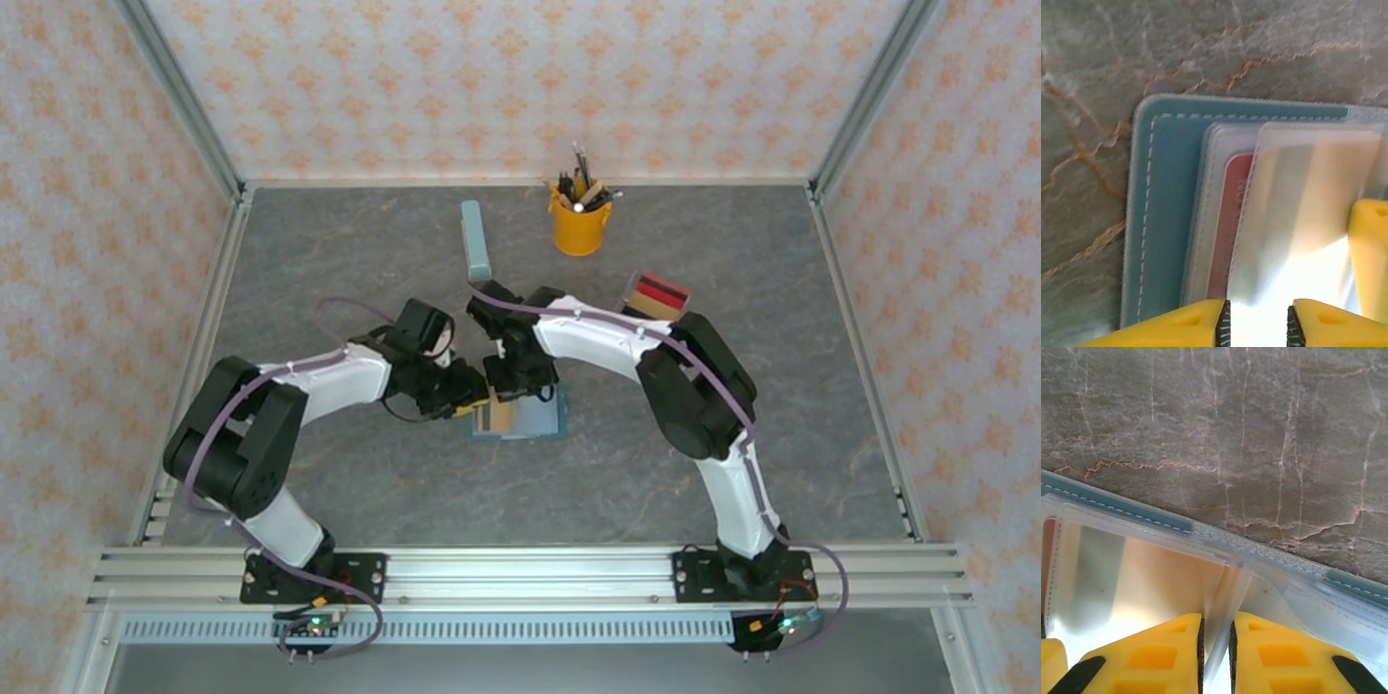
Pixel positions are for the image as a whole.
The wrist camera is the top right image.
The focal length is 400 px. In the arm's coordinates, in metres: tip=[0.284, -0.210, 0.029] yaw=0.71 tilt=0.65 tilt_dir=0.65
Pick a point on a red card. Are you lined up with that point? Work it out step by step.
Red card: at (1237, 218)
Spot straight below the gripper: (1231, 288)
Gap right in the image: about 0.004 m
Gap up in the image: about 0.020 m
Image right, in the arm's axes = (cos(yaw), sin(yaw)) = (cos(0.71), sin(0.71)) = (0.758, 0.652)
Image up, in the arm's axes = (-sin(yaw), cos(yaw)) = (-0.652, 0.758)
Move = gap right * image right + gap up * image up = 0.004 * (0.758, 0.652) + 0.020 * (-0.652, 0.758) = (-0.010, 0.018) m
New position = tip + move = (0.284, -0.210) + (-0.010, 0.018) = (0.274, -0.192) m
Distance to move = sqrt((-0.010)^2 + 0.018^2) = 0.021 m
Lined up (within 0.02 m)? 0.021 >= 0.02, so no
